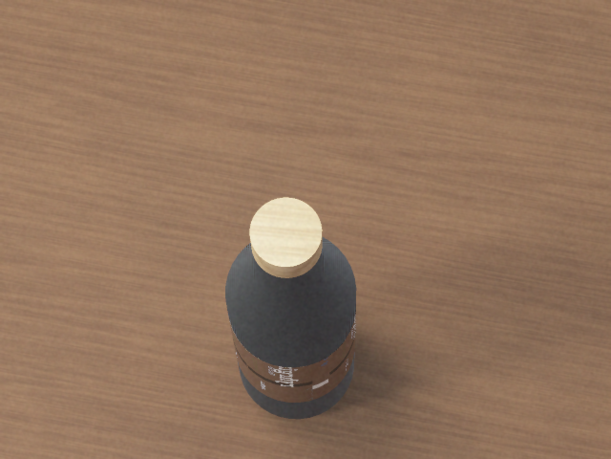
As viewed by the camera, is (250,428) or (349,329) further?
(250,428)

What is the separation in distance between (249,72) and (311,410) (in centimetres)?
19.4

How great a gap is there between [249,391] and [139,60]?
197 mm

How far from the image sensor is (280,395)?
103.0cm

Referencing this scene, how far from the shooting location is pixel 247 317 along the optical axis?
93.9 cm

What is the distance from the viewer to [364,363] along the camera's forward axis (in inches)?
42.83

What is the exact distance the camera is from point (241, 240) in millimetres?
1109

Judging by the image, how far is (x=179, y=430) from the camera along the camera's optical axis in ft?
3.54

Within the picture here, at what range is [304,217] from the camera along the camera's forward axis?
34.24 inches

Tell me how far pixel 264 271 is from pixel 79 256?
0.24m

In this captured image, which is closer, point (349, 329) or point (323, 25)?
point (349, 329)

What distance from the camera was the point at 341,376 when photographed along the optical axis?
103.4 cm

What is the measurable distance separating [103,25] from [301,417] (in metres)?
0.24

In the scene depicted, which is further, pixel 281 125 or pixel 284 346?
pixel 281 125

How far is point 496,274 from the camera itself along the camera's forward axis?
1.10 metres

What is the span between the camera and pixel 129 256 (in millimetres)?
1107

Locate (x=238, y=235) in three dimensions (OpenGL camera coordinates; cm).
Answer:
(-3.6, -0.3, -110.9)

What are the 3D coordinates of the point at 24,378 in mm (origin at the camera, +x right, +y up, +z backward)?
(-146, -77, -1089)

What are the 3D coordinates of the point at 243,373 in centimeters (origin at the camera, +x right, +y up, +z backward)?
(-3.1, -7.1, -104.1)

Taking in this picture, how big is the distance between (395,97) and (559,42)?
9.5 cm

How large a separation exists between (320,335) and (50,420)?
0.669 feet
